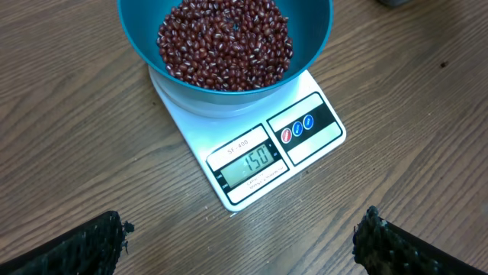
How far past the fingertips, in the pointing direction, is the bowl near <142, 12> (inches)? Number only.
6.5
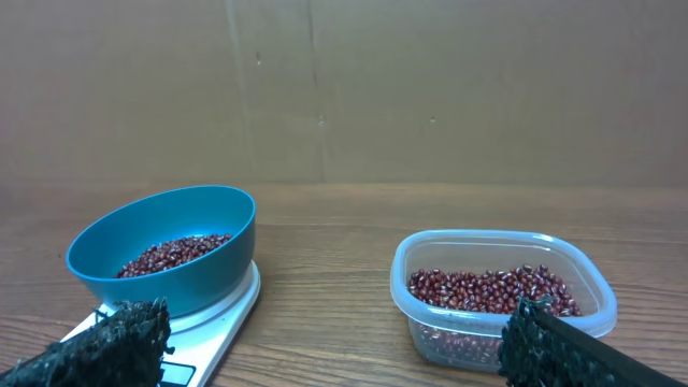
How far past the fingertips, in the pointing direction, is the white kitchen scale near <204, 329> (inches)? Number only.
6.3
